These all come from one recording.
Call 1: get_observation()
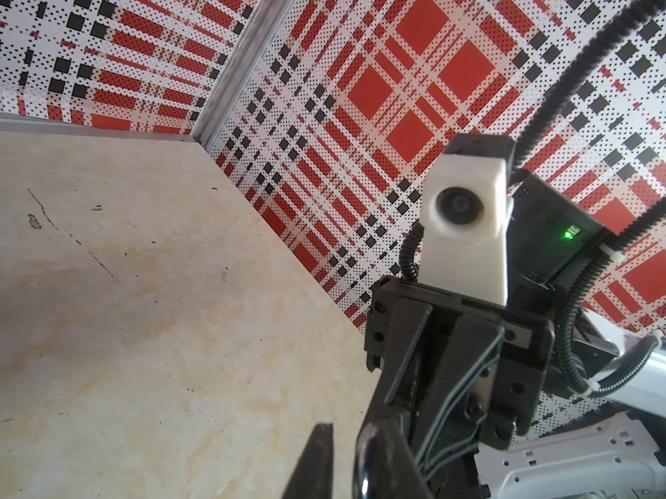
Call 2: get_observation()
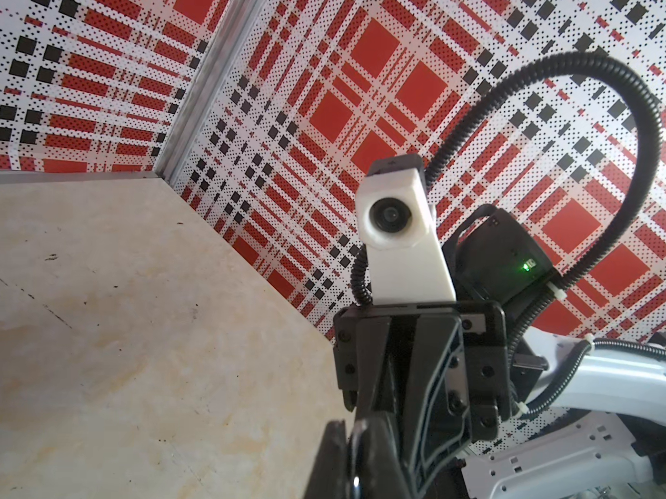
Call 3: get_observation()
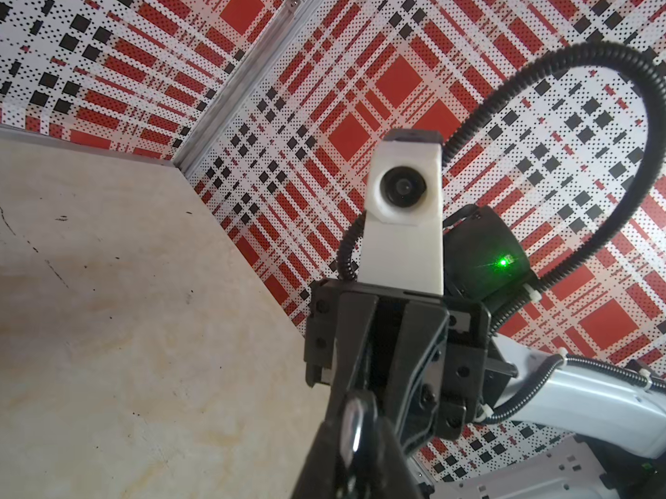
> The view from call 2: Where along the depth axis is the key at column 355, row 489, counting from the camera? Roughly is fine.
Depth: 7 centimeters.
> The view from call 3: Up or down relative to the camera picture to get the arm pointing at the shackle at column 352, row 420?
I'd say up.
